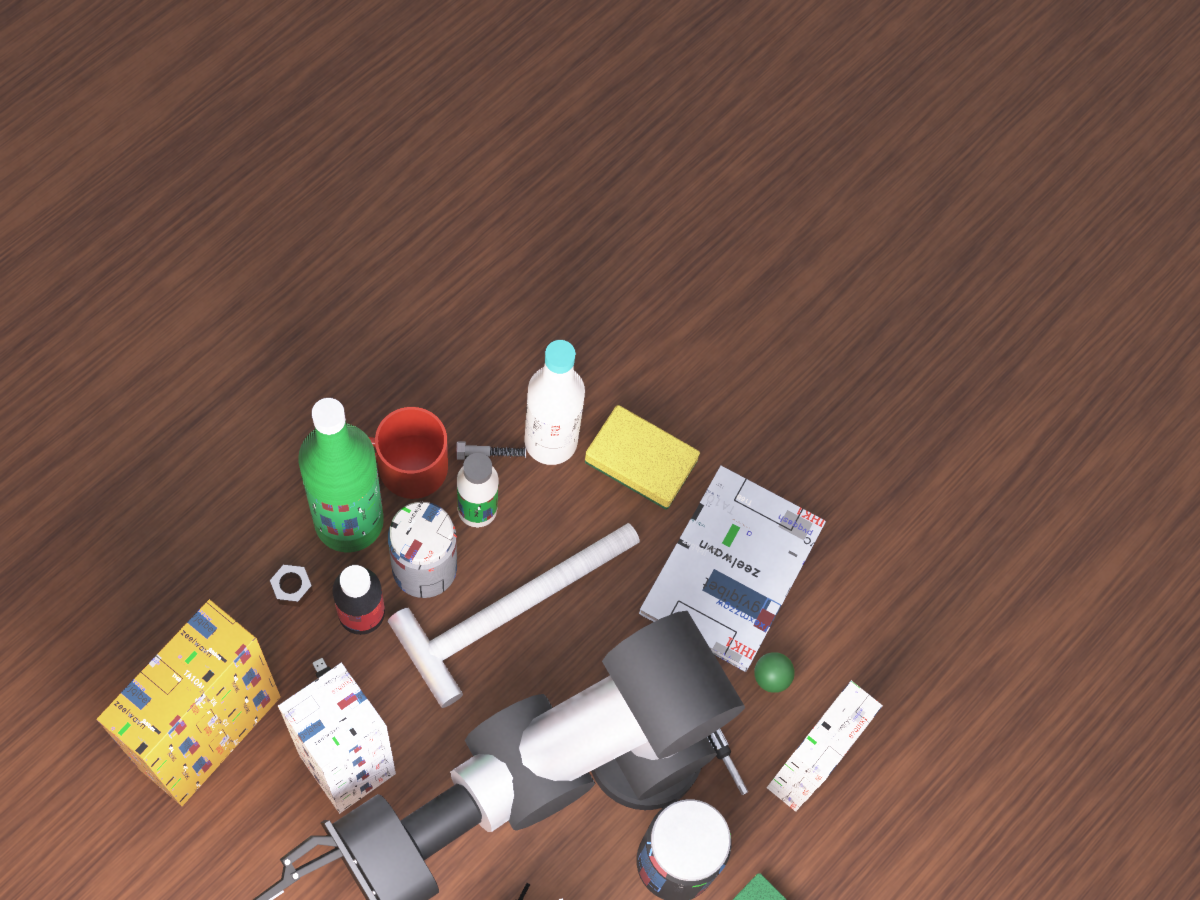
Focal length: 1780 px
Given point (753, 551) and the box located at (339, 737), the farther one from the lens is point (753, 551).
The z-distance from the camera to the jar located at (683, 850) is 5.6ft.
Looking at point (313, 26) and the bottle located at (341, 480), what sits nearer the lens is the bottle located at (341, 480).
